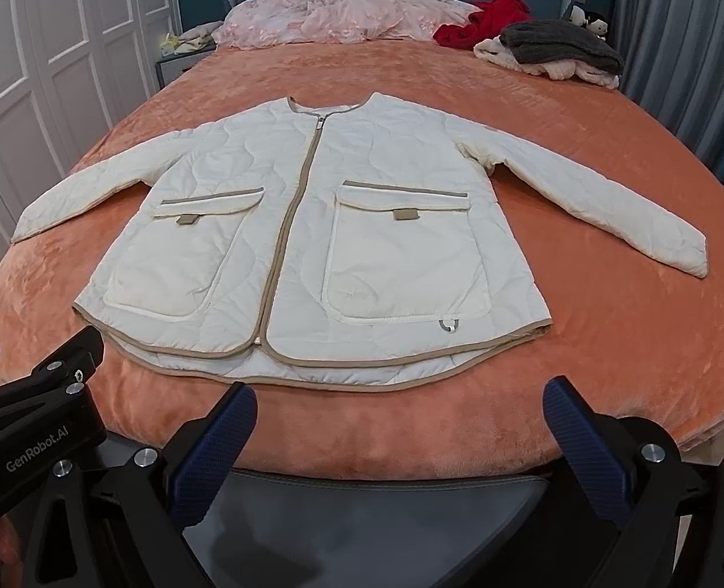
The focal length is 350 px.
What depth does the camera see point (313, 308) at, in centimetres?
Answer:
30.7 cm.
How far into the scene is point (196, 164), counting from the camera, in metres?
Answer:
0.490 m.
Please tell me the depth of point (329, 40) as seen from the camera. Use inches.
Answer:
44.9 in.
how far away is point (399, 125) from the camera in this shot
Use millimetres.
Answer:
535 mm.
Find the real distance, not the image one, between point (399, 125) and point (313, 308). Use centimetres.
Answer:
38.5 cm.
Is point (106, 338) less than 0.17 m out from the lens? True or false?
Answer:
False.
